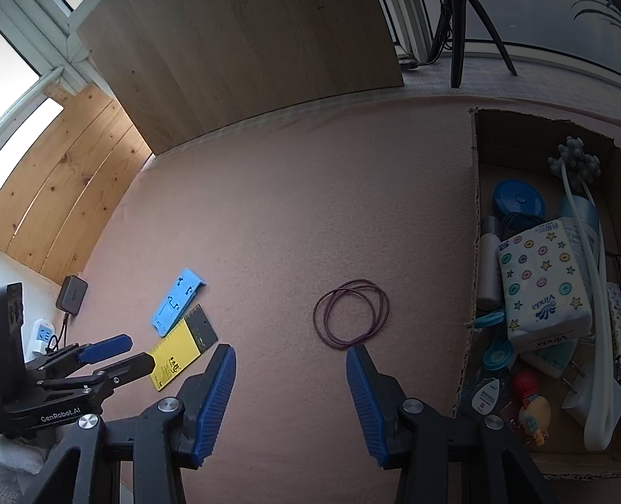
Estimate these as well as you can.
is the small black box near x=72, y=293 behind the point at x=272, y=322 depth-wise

yes

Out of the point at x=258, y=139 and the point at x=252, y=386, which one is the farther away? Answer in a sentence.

Between the point at x=252, y=386 and the point at x=258, y=139, the one that lies farther from the camera is the point at x=258, y=139.

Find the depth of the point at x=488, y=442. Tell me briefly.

The camera depth at the point at x=488, y=442 is 53 millimeters.

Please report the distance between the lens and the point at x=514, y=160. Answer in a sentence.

In camera coordinates, the point at x=514, y=160 has a depth of 209 millimeters.

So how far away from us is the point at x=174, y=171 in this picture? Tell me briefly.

The point at x=174, y=171 is at a depth of 470 millimeters.

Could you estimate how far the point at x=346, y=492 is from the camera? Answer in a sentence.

The point at x=346, y=492 has a depth from the camera of 137 millimeters.

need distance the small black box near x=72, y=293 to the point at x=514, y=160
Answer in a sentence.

Between the small black box near x=72, y=293 and the point at x=514, y=160, the distance is 652 millimeters.

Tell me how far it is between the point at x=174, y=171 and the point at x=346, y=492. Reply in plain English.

Straight-line distance, the point at x=174, y=171 to the point at x=346, y=492: 536 millimeters.

